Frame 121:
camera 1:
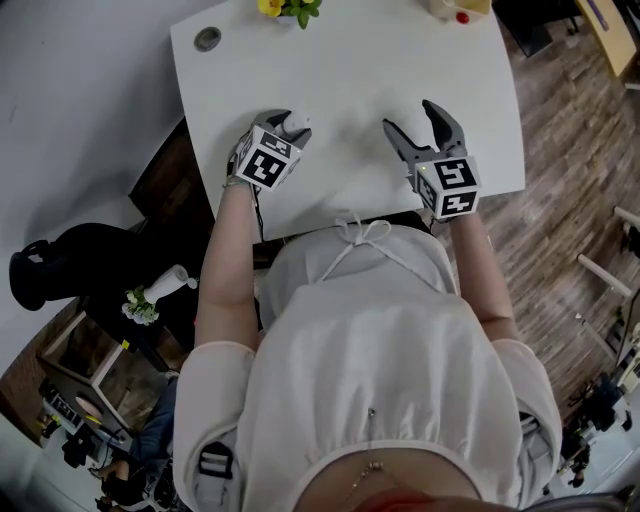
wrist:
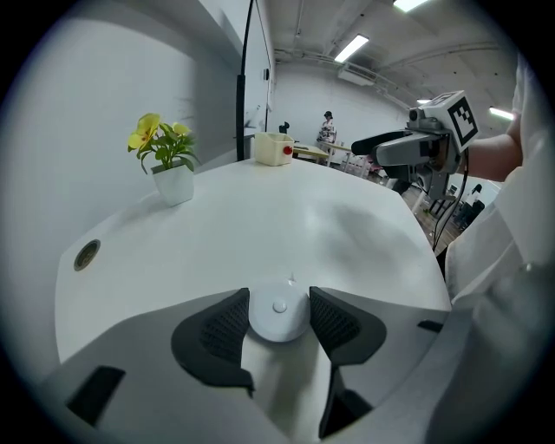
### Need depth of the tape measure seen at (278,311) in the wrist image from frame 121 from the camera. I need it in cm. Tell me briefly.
8.3 cm.

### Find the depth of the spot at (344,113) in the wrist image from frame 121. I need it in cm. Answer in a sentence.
The spot at (344,113) in the wrist image from frame 121 sits about 297.1 cm away.

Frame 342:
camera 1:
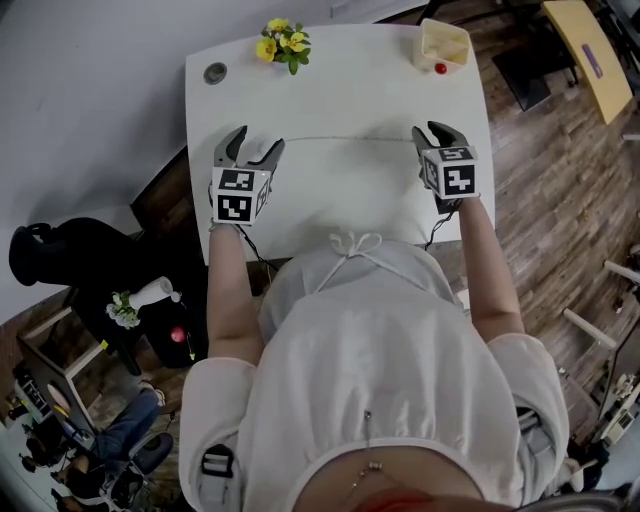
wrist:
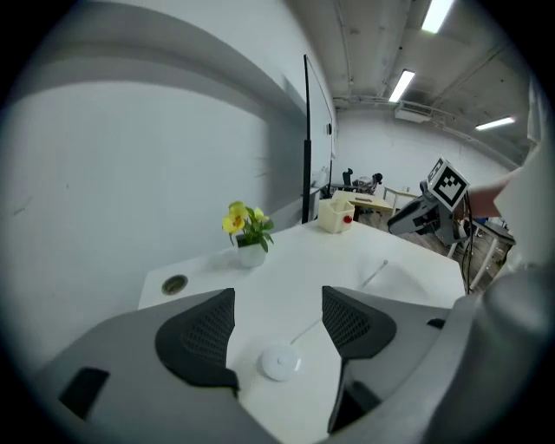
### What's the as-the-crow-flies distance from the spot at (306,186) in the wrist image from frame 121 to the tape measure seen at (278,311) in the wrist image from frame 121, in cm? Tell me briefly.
Roughly 29.3 cm in a straight line.

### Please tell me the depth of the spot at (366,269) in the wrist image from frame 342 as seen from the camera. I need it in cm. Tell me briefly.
Depth: 28.6 cm.

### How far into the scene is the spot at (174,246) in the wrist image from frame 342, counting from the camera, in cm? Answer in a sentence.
The depth is 42.5 cm.

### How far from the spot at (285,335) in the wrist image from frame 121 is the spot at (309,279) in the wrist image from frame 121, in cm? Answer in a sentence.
It comes to 6.1 cm.

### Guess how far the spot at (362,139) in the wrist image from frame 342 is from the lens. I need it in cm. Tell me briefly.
Roughly 328.4 cm.

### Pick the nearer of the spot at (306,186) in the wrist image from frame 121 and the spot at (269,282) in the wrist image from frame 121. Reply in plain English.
Looks like the spot at (269,282) in the wrist image from frame 121.

